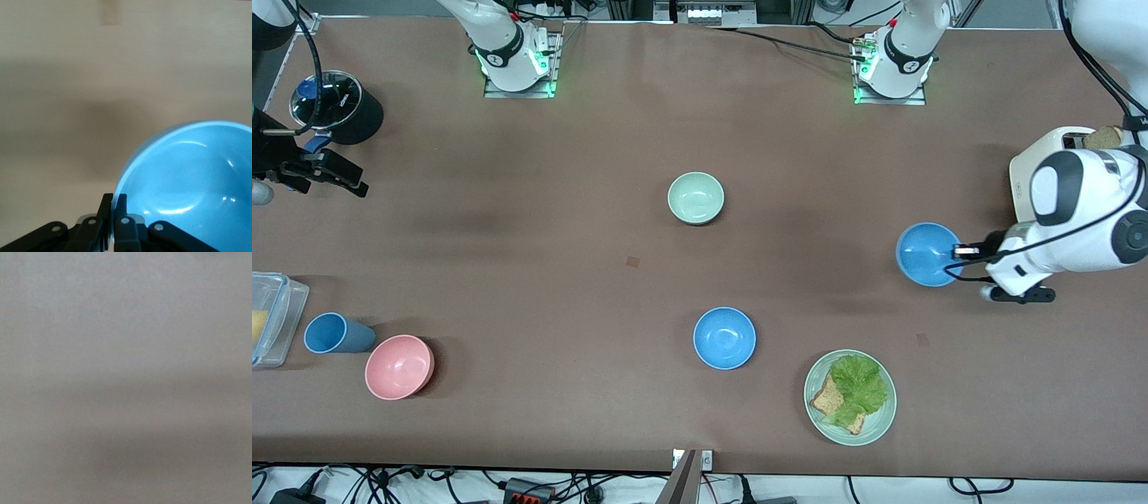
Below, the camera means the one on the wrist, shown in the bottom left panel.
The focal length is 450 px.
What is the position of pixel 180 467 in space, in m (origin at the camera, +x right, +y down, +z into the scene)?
(0.068, 0.111, 0.567)

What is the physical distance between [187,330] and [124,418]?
133 mm

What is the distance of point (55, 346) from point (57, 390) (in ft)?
0.18

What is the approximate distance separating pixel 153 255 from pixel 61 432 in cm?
24.5

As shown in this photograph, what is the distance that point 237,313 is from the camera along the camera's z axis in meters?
0.53

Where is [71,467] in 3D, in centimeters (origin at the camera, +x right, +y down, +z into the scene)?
(-6.8, 11.1, 57.1)

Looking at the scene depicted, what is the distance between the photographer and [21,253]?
53.0cm

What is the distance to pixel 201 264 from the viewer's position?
526 millimetres

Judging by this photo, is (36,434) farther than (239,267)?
Yes

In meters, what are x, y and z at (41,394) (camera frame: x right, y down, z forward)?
(-0.104, 0.019, 0.557)

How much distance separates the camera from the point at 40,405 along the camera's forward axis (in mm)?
559

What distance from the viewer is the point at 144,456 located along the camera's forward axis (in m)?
0.57

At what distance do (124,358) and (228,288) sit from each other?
0.489 ft

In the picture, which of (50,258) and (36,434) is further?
(36,434)

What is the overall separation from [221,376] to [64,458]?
21.9 centimetres

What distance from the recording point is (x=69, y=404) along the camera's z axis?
1.830 ft

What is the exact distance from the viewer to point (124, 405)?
21.89 inches

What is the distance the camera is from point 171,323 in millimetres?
538

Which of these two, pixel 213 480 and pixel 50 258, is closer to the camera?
pixel 50 258

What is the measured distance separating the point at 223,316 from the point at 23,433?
285 mm

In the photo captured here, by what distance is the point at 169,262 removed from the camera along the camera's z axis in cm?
52.7
